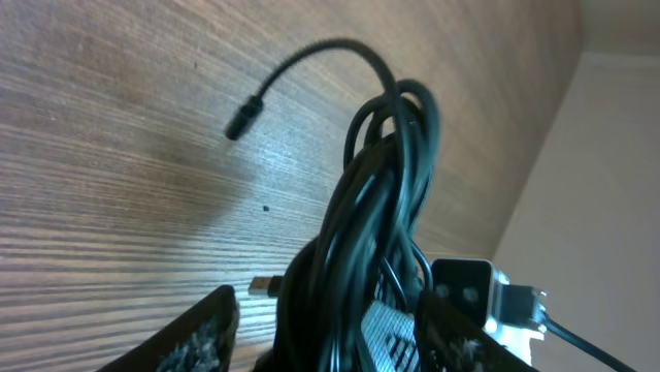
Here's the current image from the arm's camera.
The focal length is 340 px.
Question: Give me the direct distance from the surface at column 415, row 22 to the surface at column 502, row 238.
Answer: About 25.2 inches apart.

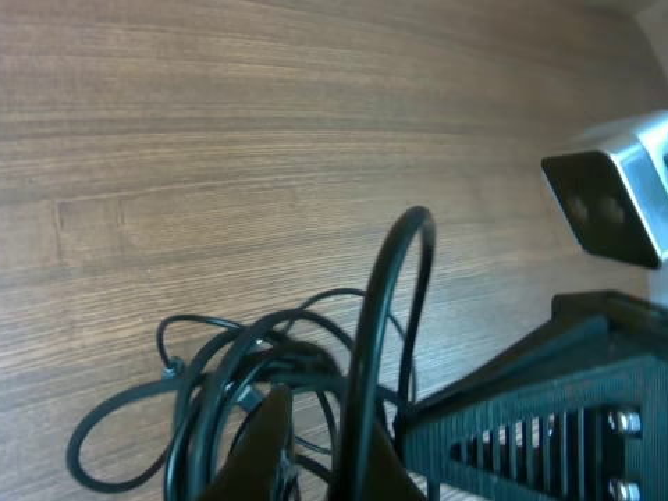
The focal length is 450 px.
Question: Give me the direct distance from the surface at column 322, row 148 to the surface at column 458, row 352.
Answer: About 8.3 inches apart.

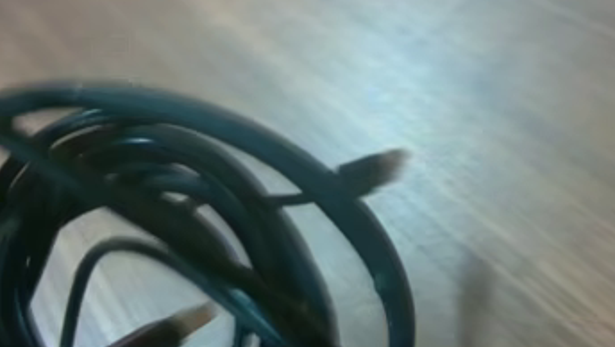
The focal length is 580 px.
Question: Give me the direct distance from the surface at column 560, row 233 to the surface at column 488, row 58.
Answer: About 3.4 inches apart.

